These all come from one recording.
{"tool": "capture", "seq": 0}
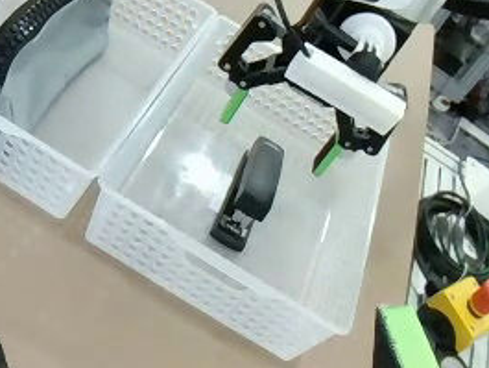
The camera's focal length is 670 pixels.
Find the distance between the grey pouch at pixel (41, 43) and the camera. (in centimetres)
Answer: 51.7 cm
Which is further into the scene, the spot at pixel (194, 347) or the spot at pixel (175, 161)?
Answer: the spot at pixel (175, 161)
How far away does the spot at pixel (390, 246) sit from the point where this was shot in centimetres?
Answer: 68.3 cm
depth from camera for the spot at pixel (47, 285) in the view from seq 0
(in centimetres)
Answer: 46.8 cm
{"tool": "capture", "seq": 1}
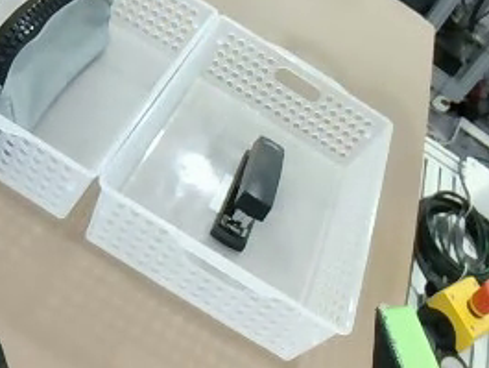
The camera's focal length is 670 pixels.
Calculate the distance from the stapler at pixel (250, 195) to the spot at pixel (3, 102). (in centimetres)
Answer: 21.8 cm
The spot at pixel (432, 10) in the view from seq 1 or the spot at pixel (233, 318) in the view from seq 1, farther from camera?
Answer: the spot at pixel (432, 10) in the view from seq 1
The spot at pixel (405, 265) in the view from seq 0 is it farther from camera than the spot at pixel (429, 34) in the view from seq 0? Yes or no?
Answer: no
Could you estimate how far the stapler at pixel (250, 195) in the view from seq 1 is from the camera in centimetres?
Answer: 56.7 cm
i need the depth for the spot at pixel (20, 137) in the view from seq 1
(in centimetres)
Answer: 44.8 cm
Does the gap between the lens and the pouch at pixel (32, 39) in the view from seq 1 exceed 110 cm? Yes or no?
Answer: no
